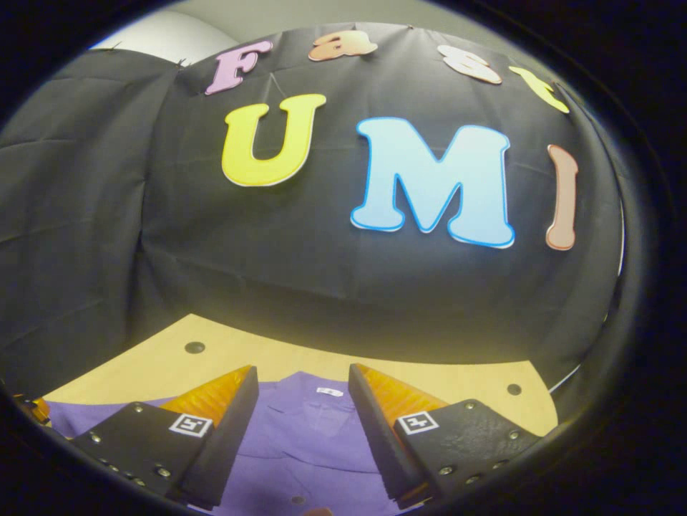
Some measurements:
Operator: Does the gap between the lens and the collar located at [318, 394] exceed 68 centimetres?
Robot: No.
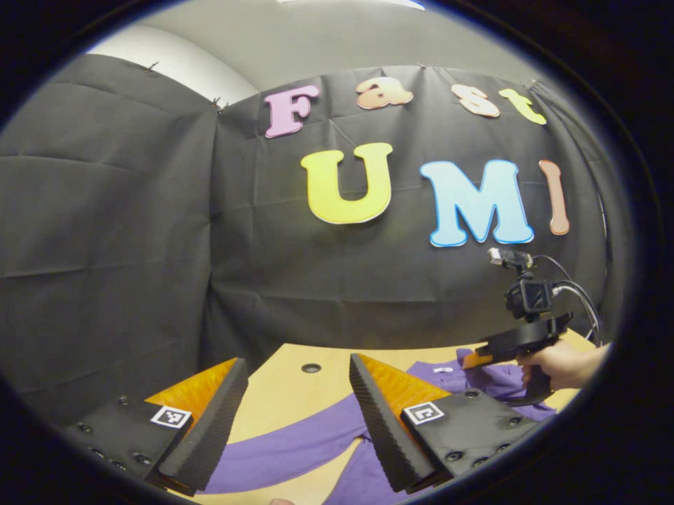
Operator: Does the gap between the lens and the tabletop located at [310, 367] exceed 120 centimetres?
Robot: No.
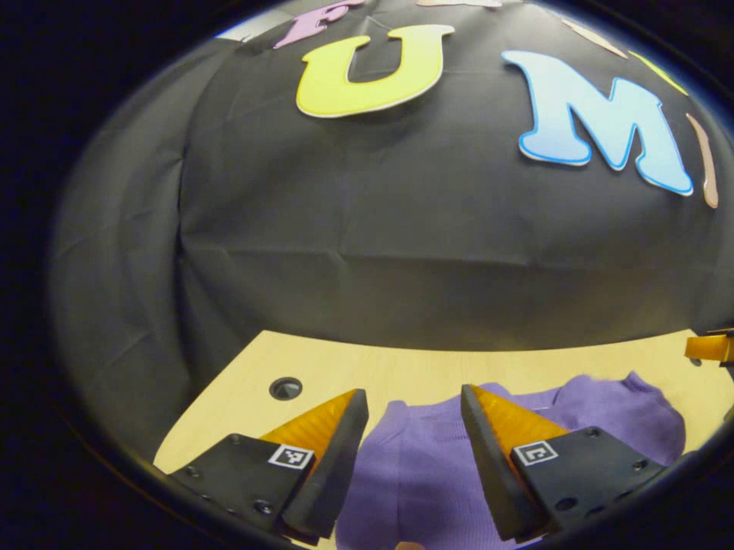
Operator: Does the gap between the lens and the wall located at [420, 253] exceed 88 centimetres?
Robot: No.
